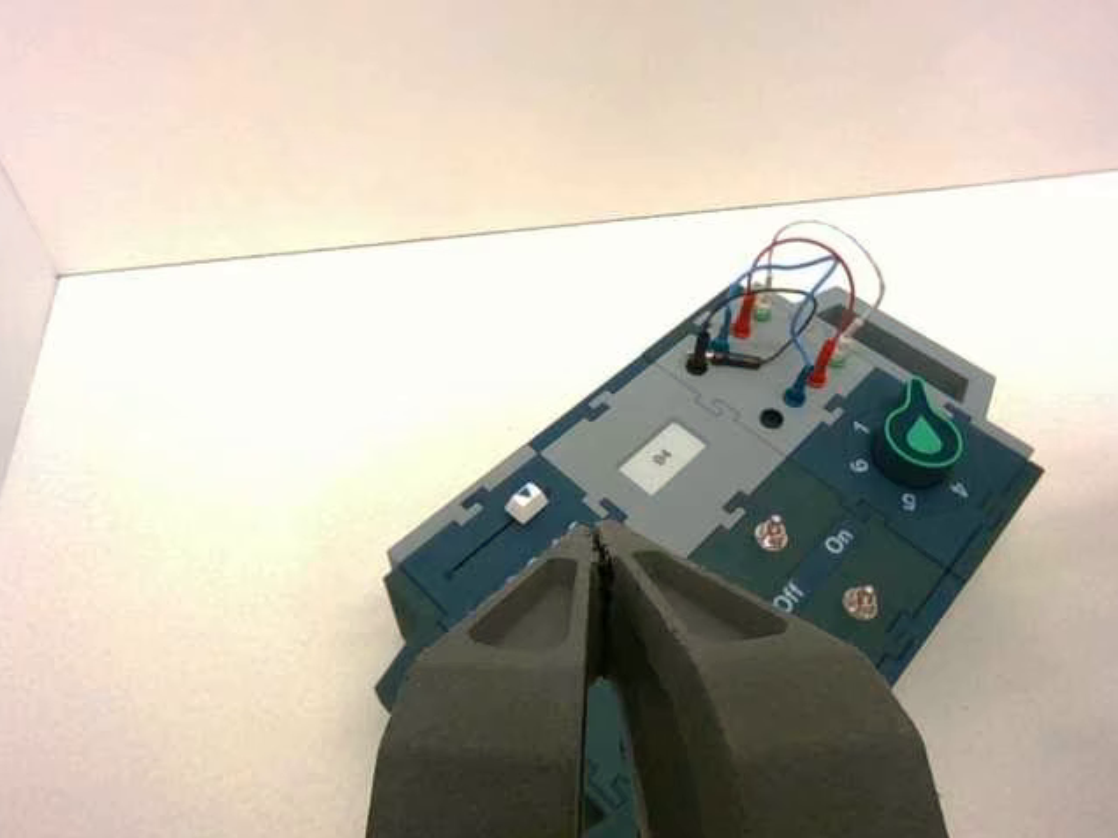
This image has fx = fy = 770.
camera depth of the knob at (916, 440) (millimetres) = 412
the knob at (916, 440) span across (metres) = 0.042
